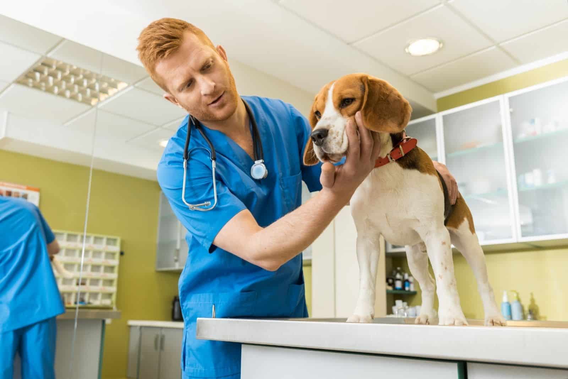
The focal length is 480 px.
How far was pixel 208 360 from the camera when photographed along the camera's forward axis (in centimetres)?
111

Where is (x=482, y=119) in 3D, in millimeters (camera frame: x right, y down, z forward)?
(1451, -511, 3531)

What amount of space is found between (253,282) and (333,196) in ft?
1.30

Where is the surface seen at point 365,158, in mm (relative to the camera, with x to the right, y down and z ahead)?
(143, -55, 852)

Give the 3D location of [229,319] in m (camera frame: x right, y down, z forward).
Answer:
(-0.11, 0.26, 0.96)

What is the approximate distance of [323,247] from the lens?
382 centimetres

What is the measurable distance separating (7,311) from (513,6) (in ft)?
9.74

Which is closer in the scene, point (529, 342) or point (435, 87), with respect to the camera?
point (529, 342)

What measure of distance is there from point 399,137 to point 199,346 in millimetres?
664

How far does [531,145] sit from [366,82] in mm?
2787

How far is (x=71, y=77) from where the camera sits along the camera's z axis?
8.41ft

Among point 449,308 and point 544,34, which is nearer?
point 449,308

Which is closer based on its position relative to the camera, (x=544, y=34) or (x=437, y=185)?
(x=437, y=185)

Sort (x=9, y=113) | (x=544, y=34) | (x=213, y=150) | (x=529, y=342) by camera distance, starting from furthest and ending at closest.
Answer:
(x=544, y=34), (x=9, y=113), (x=213, y=150), (x=529, y=342)

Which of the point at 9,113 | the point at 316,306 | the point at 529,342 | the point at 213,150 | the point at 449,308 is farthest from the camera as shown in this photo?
the point at 316,306

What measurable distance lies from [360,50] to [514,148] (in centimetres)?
126

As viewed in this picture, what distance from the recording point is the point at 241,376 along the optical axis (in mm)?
953

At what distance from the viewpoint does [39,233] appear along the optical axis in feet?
6.31

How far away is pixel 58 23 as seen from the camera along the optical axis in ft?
8.32

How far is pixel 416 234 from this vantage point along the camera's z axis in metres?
1.02

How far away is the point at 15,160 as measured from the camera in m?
1.99

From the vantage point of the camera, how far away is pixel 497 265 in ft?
11.9

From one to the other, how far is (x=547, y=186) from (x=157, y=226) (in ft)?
8.14
